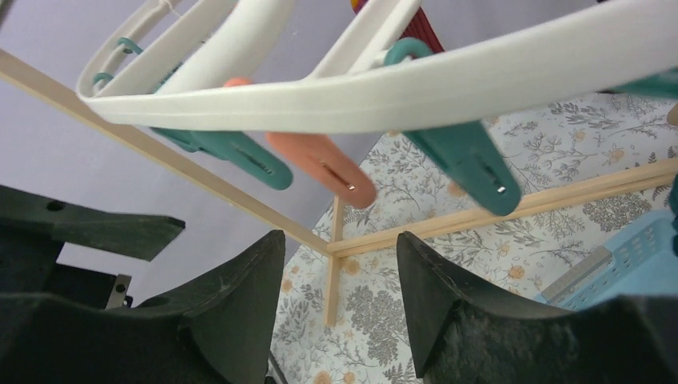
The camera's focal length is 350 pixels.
Now determine: the surface at (x=496, y=138) or the surface at (x=617, y=198), which is farther from the camera? Tell me briefly. Answer: It's the surface at (x=496, y=138).
Now determine: the surface at (x=61, y=60) or the surface at (x=456, y=318), which is farther from the camera? Tell me briefly. Answer: It's the surface at (x=61, y=60).
Now determine: the surface at (x=232, y=210) or the surface at (x=43, y=286), which is farther from the camera? Tell me briefly. Answer: It's the surface at (x=232, y=210).
Can you tell how far the surface at (x=97, y=17) is from the camera? A rough figure will do. Tell me briefly. Answer: It's roughly 48cm from the lens.
